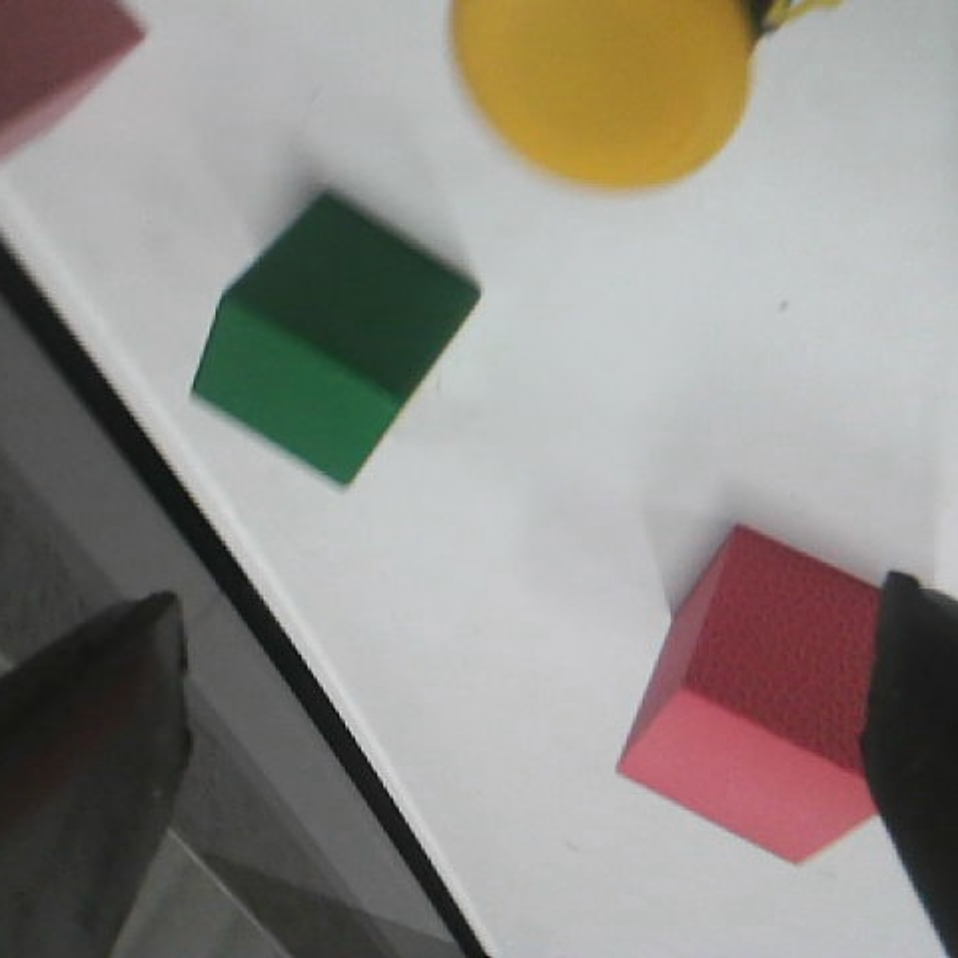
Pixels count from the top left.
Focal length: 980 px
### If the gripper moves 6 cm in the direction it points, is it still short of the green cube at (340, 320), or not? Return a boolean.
true

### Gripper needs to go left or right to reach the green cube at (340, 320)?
I'm going with left.

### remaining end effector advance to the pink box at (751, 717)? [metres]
Looks like 0.103 m.

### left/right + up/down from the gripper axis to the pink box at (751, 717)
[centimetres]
It's 5.8 cm to the right and 7.6 cm down.

